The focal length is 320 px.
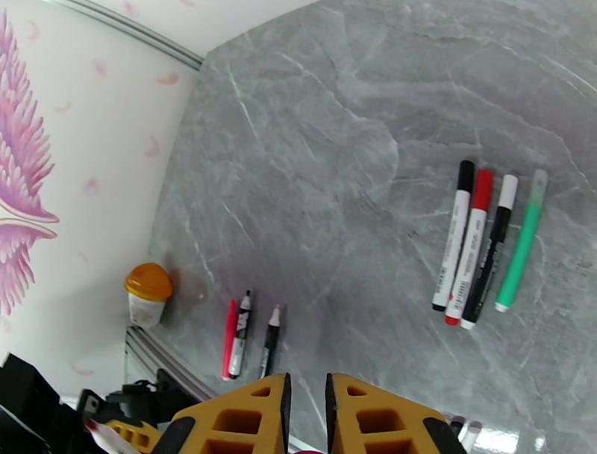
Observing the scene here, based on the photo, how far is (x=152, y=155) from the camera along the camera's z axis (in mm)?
706

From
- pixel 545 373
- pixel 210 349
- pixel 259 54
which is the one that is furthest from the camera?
pixel 259 54

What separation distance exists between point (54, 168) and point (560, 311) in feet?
2.867

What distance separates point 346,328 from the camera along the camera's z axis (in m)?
0.330

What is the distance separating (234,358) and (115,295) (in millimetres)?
453

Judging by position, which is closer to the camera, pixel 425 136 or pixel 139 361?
pixel 425 136

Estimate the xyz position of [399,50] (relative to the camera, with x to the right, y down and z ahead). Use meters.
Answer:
(0.122, -0.235, 0.354)

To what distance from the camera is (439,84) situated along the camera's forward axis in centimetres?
31.3

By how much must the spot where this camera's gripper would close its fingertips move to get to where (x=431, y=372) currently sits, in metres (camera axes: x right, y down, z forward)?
(0.117, 0.090, 0.173)

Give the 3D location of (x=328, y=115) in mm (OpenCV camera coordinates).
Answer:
(29, -152, 405)

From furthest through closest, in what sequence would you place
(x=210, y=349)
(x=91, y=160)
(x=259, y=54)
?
(x=91, y=160) → (x=259, y=54) → (x=210, y=349)

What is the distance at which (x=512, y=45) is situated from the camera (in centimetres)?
25.6

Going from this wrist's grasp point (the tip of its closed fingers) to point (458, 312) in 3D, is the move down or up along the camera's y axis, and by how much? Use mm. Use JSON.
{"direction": "down", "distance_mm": 25}

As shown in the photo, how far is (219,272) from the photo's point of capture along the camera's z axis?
1.573ft

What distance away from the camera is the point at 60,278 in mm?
545

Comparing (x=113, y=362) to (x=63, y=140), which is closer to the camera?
(x=63, y=140)

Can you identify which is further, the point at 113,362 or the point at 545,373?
the point at 113,362

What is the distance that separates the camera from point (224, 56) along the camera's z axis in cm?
64.2

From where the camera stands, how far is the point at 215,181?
21.09 inches

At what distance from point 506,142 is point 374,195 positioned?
0.518ft

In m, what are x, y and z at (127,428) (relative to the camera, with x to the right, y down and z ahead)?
(-0.127, 0.140, 0.156)

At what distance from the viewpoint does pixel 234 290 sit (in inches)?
17.77

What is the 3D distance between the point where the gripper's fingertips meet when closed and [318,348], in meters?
0.272

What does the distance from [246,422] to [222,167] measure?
502 millimetres

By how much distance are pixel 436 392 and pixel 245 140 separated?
1.488ft

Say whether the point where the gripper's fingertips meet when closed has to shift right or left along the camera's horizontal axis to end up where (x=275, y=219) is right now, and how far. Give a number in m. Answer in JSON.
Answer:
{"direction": "left", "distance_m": 0.045}

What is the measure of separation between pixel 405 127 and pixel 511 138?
124 mm
